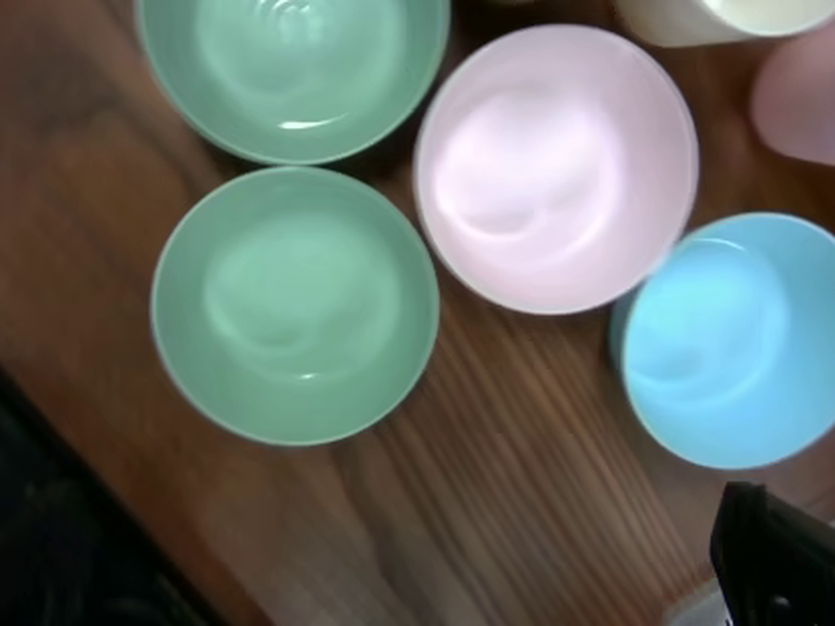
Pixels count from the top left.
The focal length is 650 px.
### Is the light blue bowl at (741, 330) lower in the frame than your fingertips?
no

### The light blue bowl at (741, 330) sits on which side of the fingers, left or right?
right

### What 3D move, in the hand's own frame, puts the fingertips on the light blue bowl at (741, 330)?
right by 17.6 cm, down by 10.0 cm and forward by 22.4 cm

